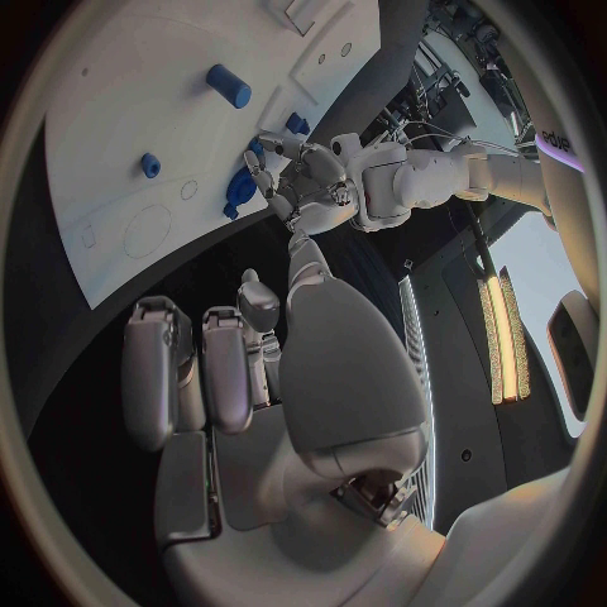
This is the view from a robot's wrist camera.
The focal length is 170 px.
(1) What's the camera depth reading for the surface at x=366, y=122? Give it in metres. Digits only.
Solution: 0.450
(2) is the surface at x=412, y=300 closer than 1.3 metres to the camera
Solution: no
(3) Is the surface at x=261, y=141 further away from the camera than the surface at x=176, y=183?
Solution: yes
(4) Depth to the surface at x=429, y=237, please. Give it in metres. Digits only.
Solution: 2.333
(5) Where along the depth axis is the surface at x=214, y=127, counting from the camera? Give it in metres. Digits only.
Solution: 0.125
